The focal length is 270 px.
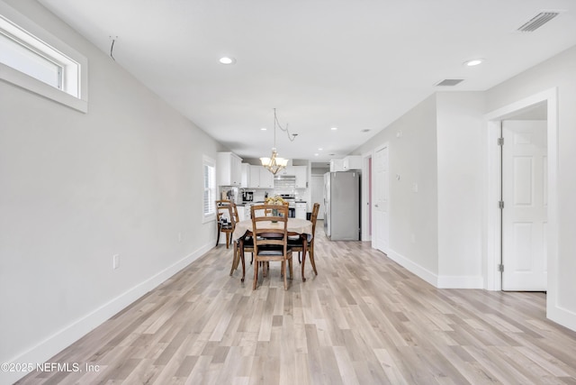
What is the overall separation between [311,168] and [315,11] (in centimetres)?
948

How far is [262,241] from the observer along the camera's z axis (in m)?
3.33

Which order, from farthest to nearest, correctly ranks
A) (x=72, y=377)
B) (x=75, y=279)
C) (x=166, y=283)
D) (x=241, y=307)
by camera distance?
(x=166, y=283) → (x=241, y=307) → (x=75, y=279) → (x=72, y=377)

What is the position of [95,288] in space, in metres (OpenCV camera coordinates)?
(-1.63, 0.82, 2.30)

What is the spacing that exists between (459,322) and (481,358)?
575 mm

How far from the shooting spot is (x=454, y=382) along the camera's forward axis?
5.36ft

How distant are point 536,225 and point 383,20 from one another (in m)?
3.03

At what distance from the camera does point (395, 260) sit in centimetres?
468

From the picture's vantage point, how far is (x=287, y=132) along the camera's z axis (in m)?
5.51

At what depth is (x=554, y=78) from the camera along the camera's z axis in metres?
2.48

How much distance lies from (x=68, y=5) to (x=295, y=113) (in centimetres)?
283

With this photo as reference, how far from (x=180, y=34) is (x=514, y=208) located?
12.9 ft

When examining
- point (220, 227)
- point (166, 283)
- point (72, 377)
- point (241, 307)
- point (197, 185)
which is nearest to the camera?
point (72, 377)

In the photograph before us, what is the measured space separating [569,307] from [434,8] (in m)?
2.68

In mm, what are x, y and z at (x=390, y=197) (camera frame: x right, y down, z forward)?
(1875, 99, 4988)

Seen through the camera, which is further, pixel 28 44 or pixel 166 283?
pixel 166 283

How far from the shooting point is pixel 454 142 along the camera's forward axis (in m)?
3.37

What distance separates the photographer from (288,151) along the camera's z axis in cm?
778

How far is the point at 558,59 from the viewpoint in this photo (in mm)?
2439

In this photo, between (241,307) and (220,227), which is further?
(220,227)

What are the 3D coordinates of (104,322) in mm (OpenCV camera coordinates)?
(-1607, 1137, 2385)

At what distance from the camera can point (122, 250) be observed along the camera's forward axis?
2.69 m

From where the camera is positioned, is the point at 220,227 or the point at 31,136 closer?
the point at 31,136
